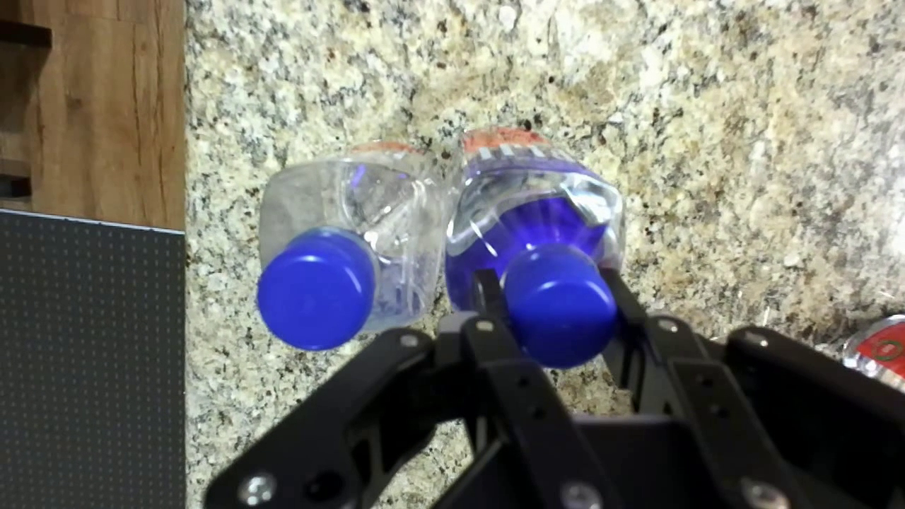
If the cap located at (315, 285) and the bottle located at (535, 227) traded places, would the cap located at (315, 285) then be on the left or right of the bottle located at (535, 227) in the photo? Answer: right
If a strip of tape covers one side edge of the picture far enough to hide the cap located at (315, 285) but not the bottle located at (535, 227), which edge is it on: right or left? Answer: left
